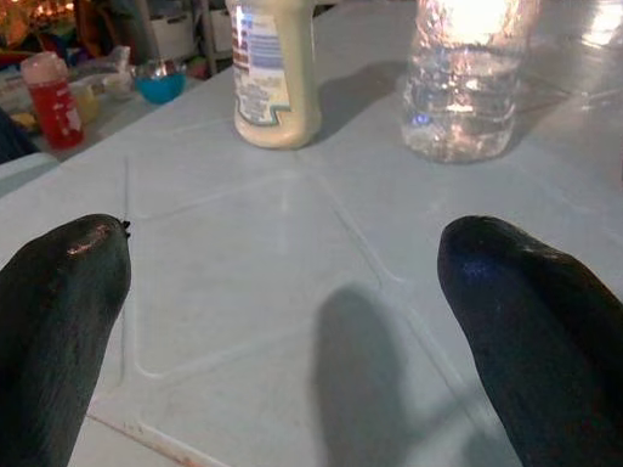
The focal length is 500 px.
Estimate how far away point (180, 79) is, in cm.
115.1
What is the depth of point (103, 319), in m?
0.090
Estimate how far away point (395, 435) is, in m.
0.154
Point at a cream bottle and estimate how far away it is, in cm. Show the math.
Pixel: (273, 34)
Opposite edges: (231, 35), (313, 33)
Span in pixels = √((313 - 231)² + (35 - 33)²) = 82 px
Real span ≈ 5.0 cm
Distance from the camera = focal length · real span / span in pixels = 500 · 5.0 / 82 = 30.5 cm
